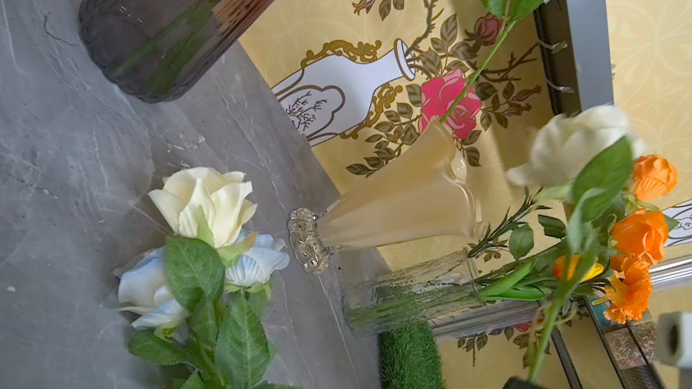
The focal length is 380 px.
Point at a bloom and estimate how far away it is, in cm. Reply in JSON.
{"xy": [201, 193], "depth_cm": 27.6}
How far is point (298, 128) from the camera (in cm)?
68.2
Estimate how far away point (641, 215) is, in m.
0.47
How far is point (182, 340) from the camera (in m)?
0.29
